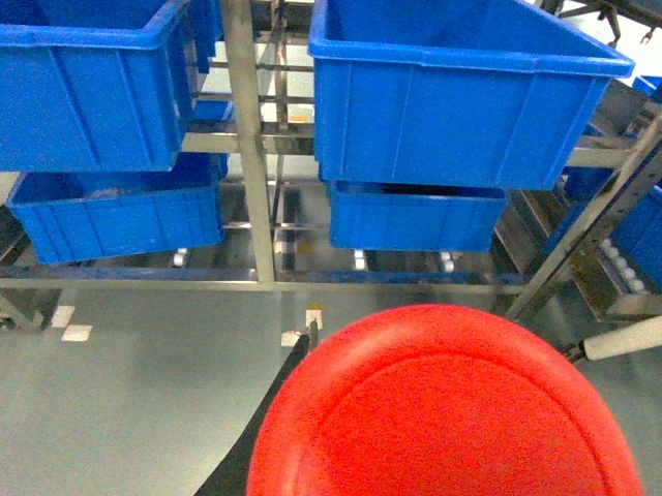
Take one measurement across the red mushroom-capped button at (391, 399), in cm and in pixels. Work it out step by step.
Physical size ≈ 7.2 cm
Edge pixels: (274, 399), (602, 399)
Apparent size = 602 − 274 = 328 px
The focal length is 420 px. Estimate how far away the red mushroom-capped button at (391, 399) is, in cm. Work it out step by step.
Distance = focal length × physical size ÷ apparent size = 420 × 7.2 ÷ 328 = 9.2 cm
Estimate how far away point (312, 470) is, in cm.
8.7
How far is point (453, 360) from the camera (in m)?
0.09
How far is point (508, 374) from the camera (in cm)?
9.1
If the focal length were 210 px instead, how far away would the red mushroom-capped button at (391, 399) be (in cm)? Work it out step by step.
Distance = focal length × physical size ÷ apparent size = 210 × 7.2 ÷ 328 = 4.6 cm
